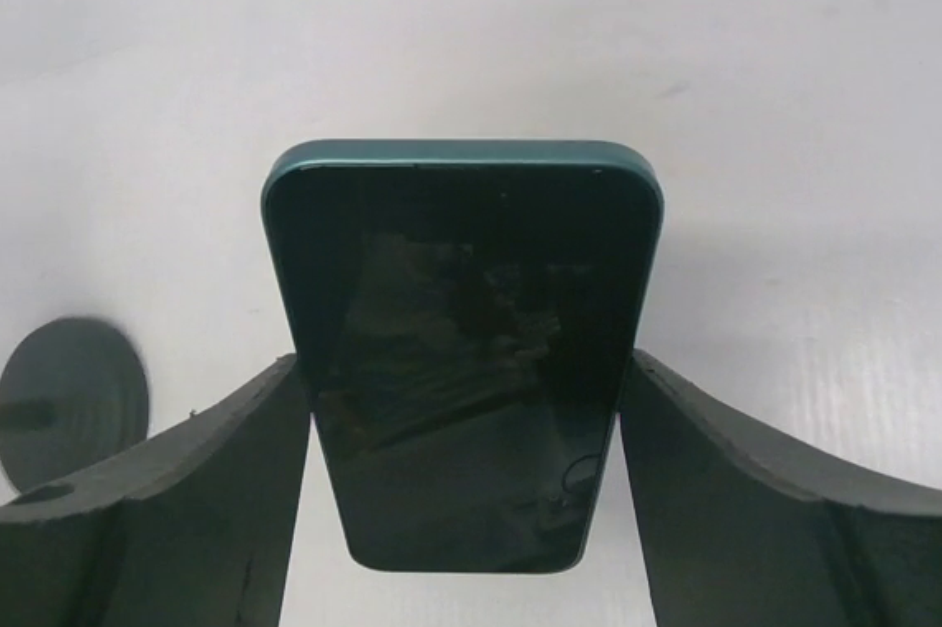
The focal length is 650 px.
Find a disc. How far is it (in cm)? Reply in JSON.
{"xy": [76, 363], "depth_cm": 37.1}
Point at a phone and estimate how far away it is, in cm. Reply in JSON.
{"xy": [461, 274], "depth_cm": 12.5}
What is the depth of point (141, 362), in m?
0.368
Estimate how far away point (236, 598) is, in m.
0.099
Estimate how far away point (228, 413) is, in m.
0.108
